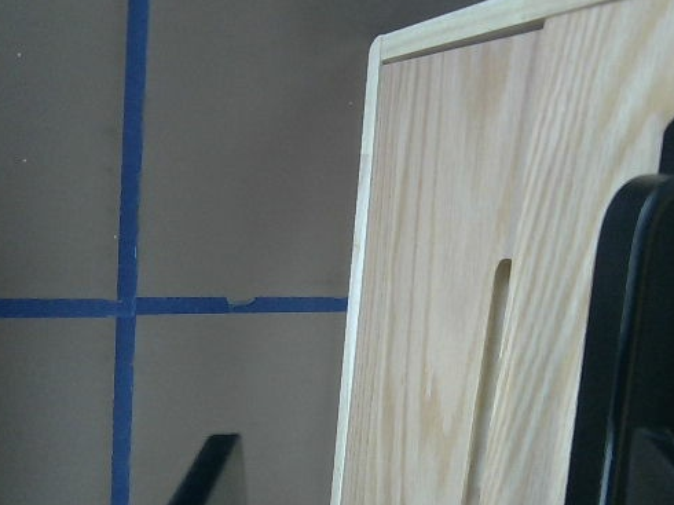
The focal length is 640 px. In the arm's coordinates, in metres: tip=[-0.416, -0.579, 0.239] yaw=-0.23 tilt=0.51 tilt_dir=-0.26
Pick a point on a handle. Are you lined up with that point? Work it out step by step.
Handle: pixel (627, 409)
Spot straight below the gripper: (213, 284)
Offset right in the image ≈ 0.052 m
Offset up in the image ≈ 0.005 m, after correcting for the viewing angle (in raw pixels, the point is below the landing spot)
Image right, in the arm's axes = (cos(yaw), sin(yaw)) = (cos(-0.23), sin(-0.23)) = (0.974, -0.228)
Image up, in the arm's axes = (-sin(yaw), cos(yaw)) = (0.228, 0.974)
Move = offset right × image right + offset up × image up = 0.052 × (0.974, -0.228) + 0.005 × (0.228, 0.974) = (0.052, -0.007) m
Goal = tip + move = (-0.416, -0.579) + (0.052, -0.007) = (-0.364, -0.586) m
Distance to move = √(0.052² + (-0.007)²) = 0.052 m
Lined up (within 0.02 m)? 0.052 ≥ 0.02, so no
